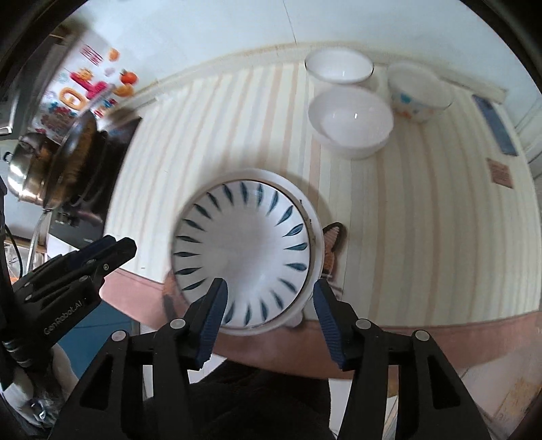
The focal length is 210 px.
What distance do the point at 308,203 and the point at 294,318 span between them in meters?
0.142

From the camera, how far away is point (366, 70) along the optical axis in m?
0.227

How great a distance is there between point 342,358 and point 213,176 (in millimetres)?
314

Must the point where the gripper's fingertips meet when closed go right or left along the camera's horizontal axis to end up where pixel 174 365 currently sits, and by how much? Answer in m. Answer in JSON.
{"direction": "left", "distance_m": 0.033}

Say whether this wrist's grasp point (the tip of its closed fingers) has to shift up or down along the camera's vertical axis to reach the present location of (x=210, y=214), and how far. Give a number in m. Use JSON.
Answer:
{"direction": "up", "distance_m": 0.056}

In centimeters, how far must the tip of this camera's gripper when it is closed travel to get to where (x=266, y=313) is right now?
11.0

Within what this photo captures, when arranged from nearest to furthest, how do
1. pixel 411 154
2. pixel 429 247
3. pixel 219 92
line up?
pixel 429 247
pixel 411 154
pixel 219 92

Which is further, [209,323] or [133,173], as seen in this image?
[133,173]

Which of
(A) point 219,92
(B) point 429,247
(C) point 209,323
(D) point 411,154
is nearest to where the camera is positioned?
(C) point 209,323

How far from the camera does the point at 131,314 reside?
0.315 metres

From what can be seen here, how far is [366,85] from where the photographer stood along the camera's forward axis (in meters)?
0.239

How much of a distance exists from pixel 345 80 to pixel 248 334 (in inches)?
15.11

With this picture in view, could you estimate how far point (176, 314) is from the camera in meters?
0.288

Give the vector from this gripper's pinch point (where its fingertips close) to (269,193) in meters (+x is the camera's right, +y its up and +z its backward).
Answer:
(-0.002, 0.078, -0.118)

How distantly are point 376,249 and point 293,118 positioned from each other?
23.8cm

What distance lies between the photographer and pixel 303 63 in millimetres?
328

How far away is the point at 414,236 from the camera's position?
224mm

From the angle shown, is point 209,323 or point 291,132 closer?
point 209,323

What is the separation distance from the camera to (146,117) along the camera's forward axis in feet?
1.428

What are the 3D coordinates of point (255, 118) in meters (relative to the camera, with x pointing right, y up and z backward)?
(-0.024, 0.190, -0.325)

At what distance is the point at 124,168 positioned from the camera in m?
0.412

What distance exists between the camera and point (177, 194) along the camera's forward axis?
33.7 cm

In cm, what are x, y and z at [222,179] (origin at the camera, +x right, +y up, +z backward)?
(-6.1, 6.4, -26.2)

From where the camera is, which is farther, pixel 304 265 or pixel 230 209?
pixel 230 209

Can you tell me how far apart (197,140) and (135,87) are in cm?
34.6

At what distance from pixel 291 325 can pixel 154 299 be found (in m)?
0.235

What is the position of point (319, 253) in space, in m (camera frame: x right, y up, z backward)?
(0.052, -0.026, -0.214)
